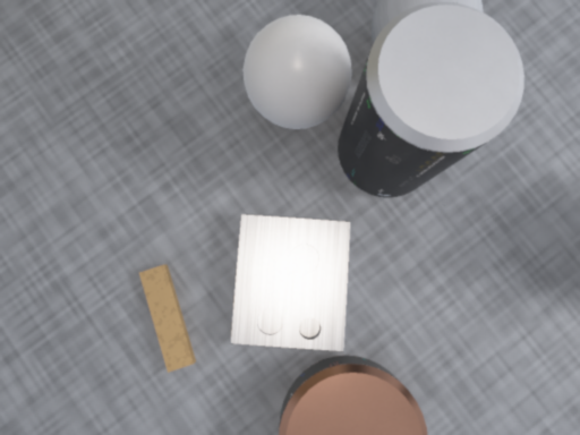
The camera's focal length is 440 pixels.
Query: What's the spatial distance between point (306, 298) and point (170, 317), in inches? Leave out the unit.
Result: 3
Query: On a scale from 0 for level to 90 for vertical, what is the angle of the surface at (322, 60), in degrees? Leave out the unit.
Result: 26
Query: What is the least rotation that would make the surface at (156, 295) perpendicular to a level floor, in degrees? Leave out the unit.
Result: 90
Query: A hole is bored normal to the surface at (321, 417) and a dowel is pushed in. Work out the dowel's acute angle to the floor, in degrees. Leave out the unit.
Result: 90
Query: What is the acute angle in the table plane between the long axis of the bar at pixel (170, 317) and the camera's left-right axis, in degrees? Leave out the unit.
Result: 72
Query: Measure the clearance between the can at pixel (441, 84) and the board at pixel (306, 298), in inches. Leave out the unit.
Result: 1
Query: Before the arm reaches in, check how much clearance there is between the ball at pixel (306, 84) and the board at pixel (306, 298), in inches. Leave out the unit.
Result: 2
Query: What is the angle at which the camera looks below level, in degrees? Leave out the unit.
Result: 83
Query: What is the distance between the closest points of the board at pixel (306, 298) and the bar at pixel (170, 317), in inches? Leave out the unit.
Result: 1
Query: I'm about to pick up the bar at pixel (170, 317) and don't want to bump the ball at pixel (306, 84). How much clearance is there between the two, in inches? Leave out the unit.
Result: 4
